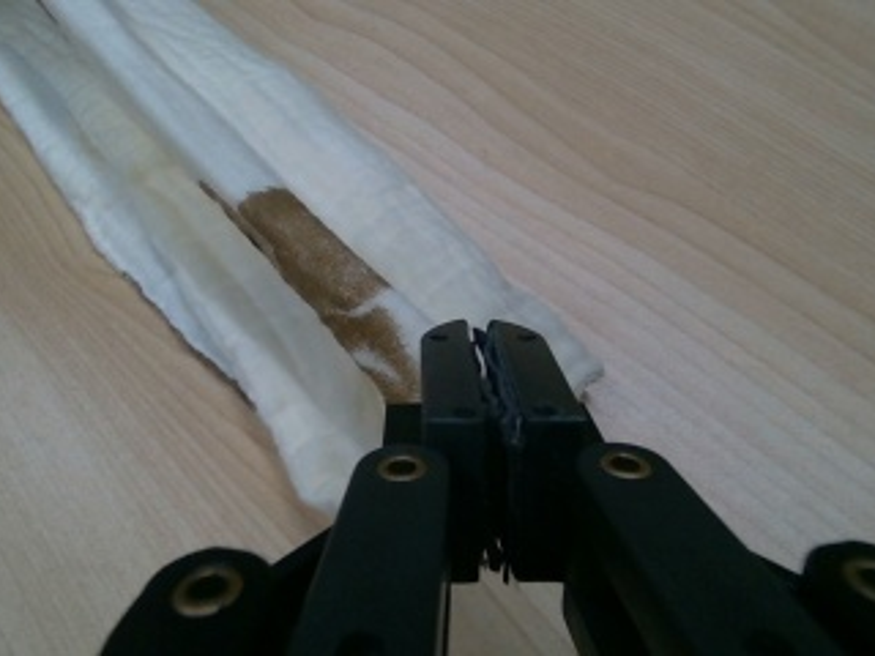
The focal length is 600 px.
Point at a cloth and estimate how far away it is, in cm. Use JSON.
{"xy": [190, 179], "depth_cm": 18.4}
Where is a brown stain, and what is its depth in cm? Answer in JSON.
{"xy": [304, 252], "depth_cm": 16.7}
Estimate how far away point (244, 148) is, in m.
0.190
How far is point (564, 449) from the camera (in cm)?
7.3
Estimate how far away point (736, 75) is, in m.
0.205
